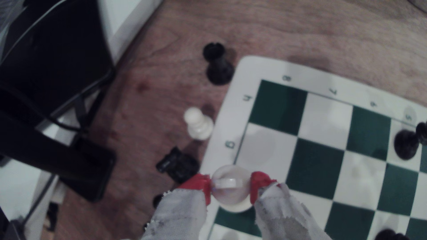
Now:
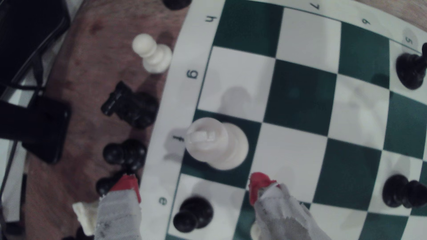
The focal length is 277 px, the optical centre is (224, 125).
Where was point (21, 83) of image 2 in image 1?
[59, 119]
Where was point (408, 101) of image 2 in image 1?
[401, 170]
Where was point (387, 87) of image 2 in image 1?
[385, 160]
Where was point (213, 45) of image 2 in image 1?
[249, 121]
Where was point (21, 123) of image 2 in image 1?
[70, 161]
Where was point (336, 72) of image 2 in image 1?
[344, 148]
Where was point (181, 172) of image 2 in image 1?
[215, 222]
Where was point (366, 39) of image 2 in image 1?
[372, 120]
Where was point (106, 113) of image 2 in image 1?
[160, 170]
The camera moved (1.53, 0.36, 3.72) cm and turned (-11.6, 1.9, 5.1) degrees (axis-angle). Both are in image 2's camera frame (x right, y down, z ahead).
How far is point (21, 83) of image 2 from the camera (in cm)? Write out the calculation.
Match in image 1: (59, 119)
Lens distortion: too large to triangulate
Depth ~ 18.1 cm
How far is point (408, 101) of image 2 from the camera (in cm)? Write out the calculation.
Match in image 1: (401, 170)
Lens distortion: too large to triangulate
Depth ~ 13.5 cm
